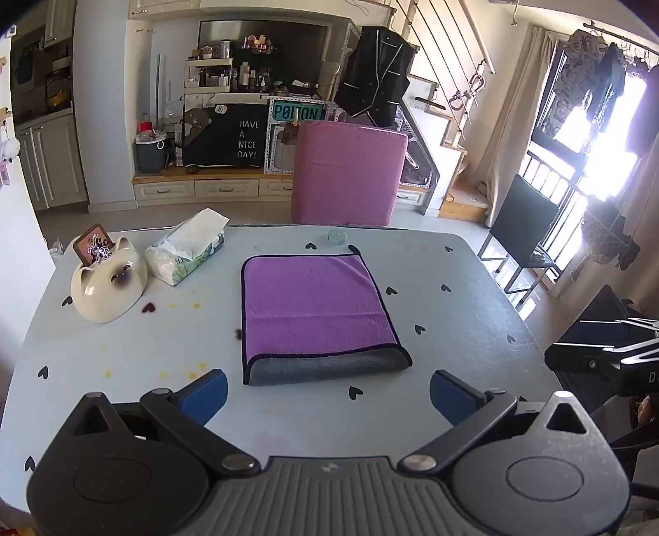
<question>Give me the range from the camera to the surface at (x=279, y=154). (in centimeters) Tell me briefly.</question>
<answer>Roughly 198.4 cm.</answer>
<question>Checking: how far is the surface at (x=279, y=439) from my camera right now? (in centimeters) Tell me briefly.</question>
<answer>I'd estimate 41.9 cm.</answer>
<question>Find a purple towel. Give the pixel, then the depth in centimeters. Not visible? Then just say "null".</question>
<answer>(x=315, y=305), 61.3 cm</answer>
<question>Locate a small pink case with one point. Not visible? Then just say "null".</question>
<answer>null</answer>
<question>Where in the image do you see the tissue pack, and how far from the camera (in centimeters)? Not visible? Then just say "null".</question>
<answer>(x=185, y=252), 57.6 cm</answer>
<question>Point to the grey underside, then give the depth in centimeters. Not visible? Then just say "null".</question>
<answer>(x=330, y=366), 50.7 cm</answer>
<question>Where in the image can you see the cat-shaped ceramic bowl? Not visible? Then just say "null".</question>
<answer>(x=107, y=285)</answer>
